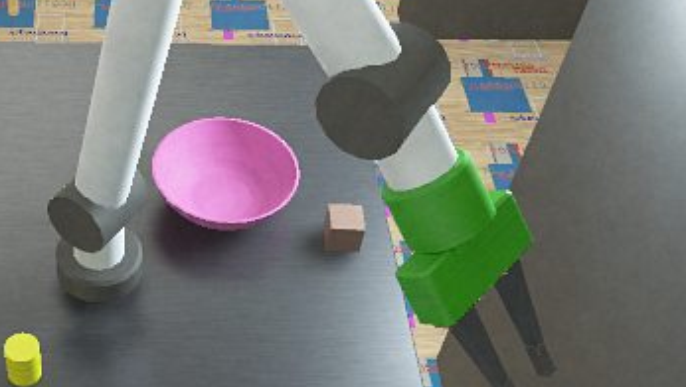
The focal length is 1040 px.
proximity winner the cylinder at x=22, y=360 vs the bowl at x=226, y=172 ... cylinder
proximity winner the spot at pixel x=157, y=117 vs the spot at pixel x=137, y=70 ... spot at pixel x=137, y=70
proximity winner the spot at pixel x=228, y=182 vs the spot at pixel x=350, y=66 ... spot at pixel x=350, y=66
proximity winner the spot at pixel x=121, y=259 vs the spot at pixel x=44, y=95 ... spot at pixel x=121, y=259
